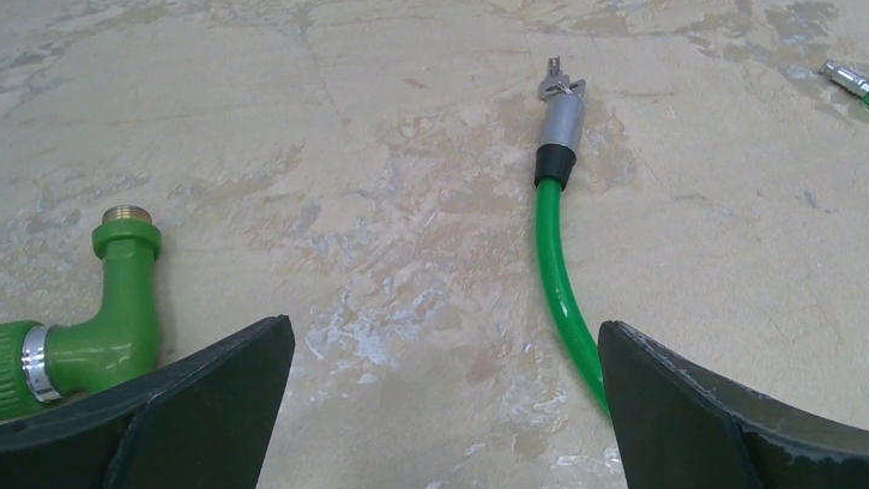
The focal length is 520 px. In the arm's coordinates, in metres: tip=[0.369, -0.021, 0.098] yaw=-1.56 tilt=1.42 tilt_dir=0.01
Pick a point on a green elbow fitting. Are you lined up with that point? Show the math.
Green elbow fitting: pixel (26, 364)
Going straight down, the gripper lands at: (449, 415)
Gap right in the picture: about -0.159 m
Gap up in the picture: about 0.009 m
Picture right, in the arm's axes = (cos(yaw), sin(yaw)) = (cos(-1.56), sin(-1.56)) = (0.011, -1.000)
Picture up, in the arm's axes = (-sin(yaw), cos(yaw)) = (1.000, 0.011)
Move = gap right * picture right + gap up * picture up = -0.159 * (0.011, -1.000) + 0.009 * (1.000, 0.011) = (0.007, 0.159) m
Goal = tip + move = (0.369, -0.021) + (0.007, 0.159) = (0.376, 0.138) m
Distance to move = sqrt(0.007^2 + 0.159^2) = 0.159 m
Lined up (within 0.02 m)? 0.159 >= 0.02, so no
